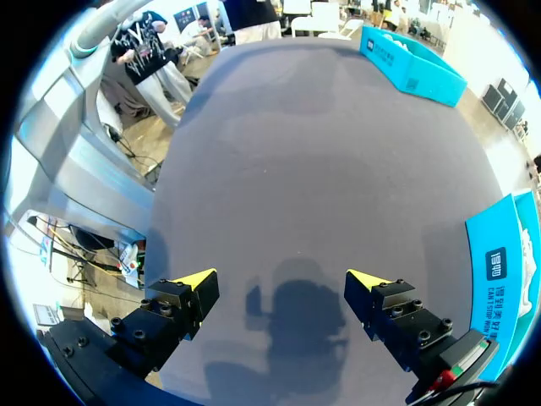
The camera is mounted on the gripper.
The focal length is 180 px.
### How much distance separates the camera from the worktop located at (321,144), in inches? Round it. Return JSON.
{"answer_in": 12}

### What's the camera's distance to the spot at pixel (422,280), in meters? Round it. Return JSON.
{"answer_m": 0.20}

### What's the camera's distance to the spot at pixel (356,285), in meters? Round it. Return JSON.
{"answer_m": 0.10}

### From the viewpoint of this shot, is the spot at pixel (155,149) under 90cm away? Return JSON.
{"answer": false}

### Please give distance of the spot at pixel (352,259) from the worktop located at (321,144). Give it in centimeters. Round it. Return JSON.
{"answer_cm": 20}

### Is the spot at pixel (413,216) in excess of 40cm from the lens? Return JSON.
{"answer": false}

